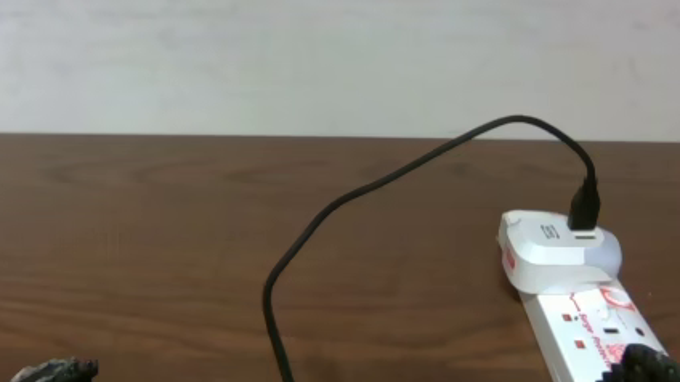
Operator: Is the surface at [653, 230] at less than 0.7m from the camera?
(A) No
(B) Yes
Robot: B
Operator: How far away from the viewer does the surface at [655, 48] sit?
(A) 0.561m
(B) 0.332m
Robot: A
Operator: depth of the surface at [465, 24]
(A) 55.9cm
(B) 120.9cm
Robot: A
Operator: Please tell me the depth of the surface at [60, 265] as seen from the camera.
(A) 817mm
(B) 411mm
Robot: B
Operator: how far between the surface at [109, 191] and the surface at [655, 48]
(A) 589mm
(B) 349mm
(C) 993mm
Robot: A
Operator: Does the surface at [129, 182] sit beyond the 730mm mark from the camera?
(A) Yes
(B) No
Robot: B
